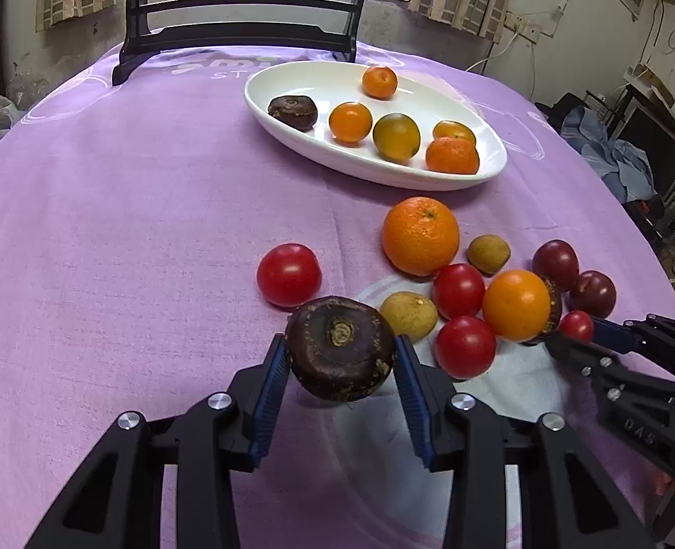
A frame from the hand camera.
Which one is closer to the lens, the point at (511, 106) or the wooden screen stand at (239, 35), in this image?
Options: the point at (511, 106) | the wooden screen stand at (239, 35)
the wooden screen stand at (239, 35)
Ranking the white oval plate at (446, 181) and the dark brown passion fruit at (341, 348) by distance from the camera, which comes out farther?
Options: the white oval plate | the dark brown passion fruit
the white oval plate
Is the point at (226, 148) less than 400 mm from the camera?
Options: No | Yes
Yes
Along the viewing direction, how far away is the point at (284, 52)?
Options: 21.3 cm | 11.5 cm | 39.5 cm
39.5 cm
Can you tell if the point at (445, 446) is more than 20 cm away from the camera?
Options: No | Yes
No
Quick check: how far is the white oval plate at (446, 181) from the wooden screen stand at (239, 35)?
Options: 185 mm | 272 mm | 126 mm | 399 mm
399 mm
